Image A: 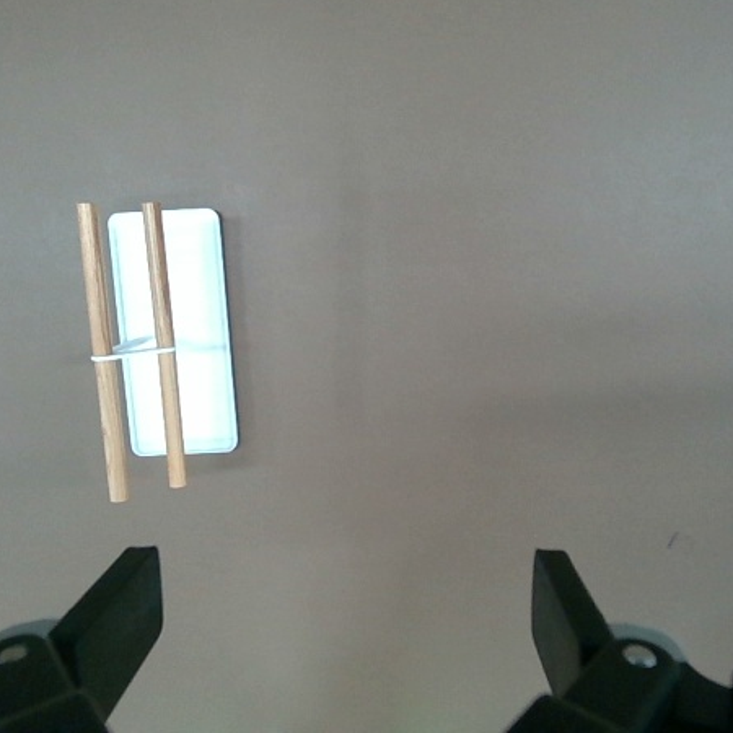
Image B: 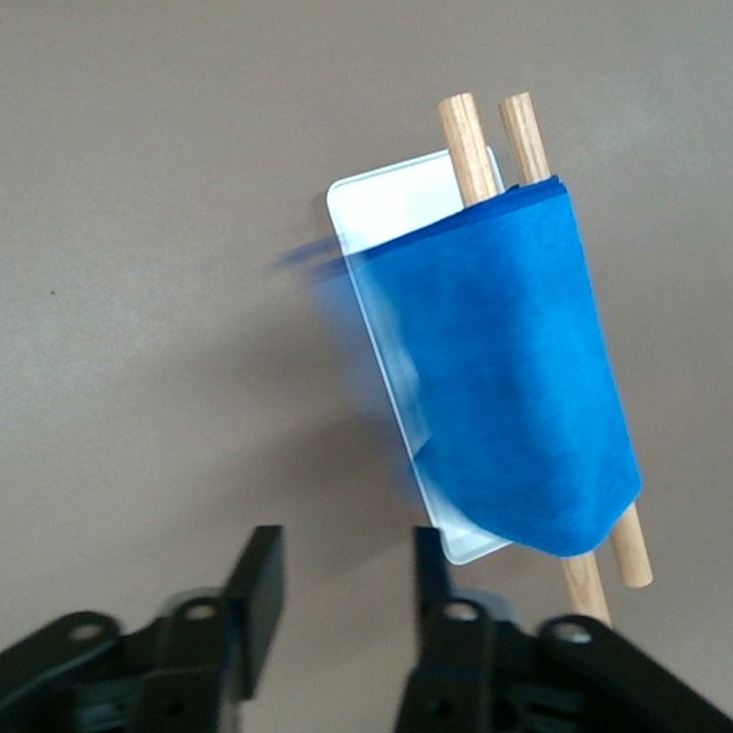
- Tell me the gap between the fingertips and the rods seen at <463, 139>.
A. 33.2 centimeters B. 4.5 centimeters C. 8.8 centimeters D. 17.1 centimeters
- D
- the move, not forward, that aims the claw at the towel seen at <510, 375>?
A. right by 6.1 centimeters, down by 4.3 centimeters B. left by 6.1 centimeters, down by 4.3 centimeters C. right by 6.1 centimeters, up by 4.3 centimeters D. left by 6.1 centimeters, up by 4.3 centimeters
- C
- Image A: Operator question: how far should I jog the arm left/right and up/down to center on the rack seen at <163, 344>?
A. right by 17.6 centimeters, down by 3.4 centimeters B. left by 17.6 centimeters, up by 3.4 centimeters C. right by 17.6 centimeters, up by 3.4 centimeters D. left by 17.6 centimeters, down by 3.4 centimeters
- B
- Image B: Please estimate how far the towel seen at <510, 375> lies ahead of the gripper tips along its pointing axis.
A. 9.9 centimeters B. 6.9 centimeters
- A
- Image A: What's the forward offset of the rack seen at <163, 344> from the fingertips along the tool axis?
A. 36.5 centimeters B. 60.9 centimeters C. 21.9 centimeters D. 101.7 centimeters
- A
